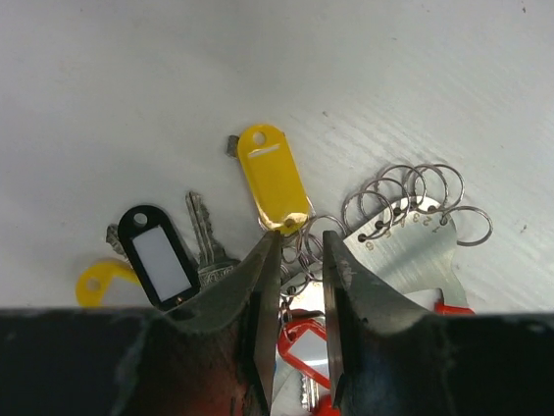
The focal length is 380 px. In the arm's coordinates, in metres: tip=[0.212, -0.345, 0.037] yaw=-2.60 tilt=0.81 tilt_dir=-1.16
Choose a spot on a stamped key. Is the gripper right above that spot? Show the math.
Stamped key: at (216, 264)
Spot straight below the gripper: (294, 228)
Gap right in the image ≈ -0.035 m
Gap up in the image ≈ -0.015 m
Image right, in the arm's axes = (cos(yaw), sin(yaw)) = (cos(-2.60), sin(-2.60)) = (-0.857, -0.516)
Image up, in the arm's axes = (-sin(yaw), cos(yaw)) = (0.516, -0.857)
Move = gap right × image right + gap up × image up = -0.035 × (-0.857, -0.516) + (-0.015) × (0.516, -0.857) = (0.022, 0.031) m
Goal = tip + move = (0.212, -0.345) + (0.022, 0.031) = (0.234, -0.314) m
Distance to move = √(0.022² + 0.031²) = 0.038 m
Lined up (within 0.02 m)? 0.038 ≥ 0.02, so no
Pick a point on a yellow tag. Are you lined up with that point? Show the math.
Yellow tag: at (264, 151)
Spot straight below the gripper: (294, 228)
Gap right in the image ≈ -0.013 m
Gap up in the image ≈ 0.035 m
Image right, in the arm's axes = (cos(yaw), sin(yaw)) = (cos(-2.60), sin(-2.60)) = (-0.857, -0.516)
Image up, in the arm's axes = (-sin(yaw), cos(yaw)) = (0.516, -0.857)
Move = gap right × image right + gap up × image up = -0.013 × (-0.857, -0.516) + 0.035 × (0.516, -0.857) = (0.029, -0.023) m
Goal = tip + move = (0.212, -0.345) + (0.029, -0.023) = (0.241, -0.368) m
Distance to move = √(0.029² + (-0.023)²) = 0.037 m
Lined up (within 0.02 m)? 0.037 ≥ 0.02, so no
